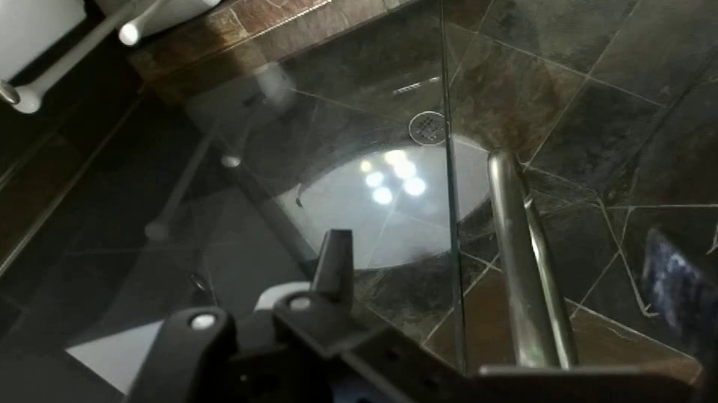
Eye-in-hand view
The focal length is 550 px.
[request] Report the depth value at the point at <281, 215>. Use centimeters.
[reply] About 125.8 cm from the camera.
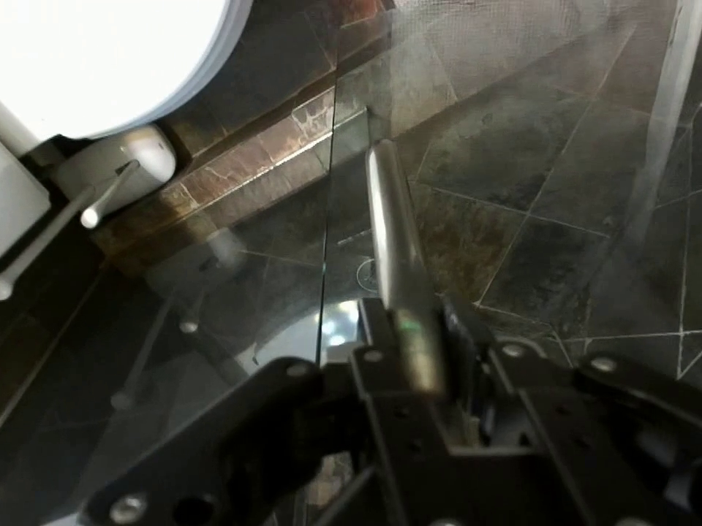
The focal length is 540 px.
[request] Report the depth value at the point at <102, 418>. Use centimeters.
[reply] About 100.9 cm from the camera.
